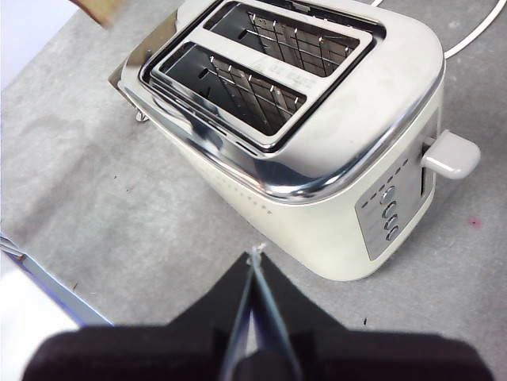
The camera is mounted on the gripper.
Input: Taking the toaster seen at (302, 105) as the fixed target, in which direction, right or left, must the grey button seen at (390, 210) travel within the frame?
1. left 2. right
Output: 1. left
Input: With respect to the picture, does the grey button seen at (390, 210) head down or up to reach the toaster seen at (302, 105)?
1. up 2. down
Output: 1. up
